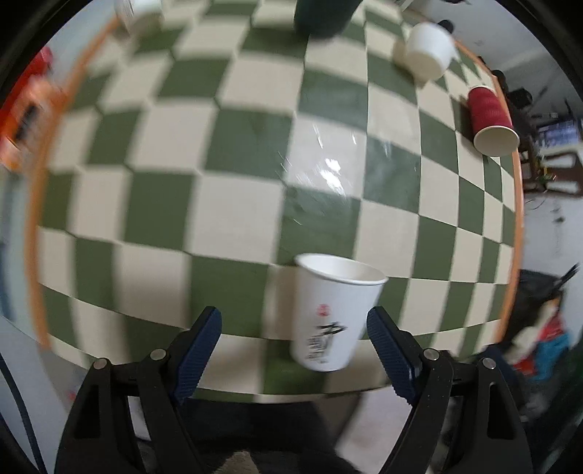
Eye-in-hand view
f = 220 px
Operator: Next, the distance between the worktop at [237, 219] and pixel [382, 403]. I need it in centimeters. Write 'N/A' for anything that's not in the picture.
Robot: Roughly 30.3cm in a straight line.
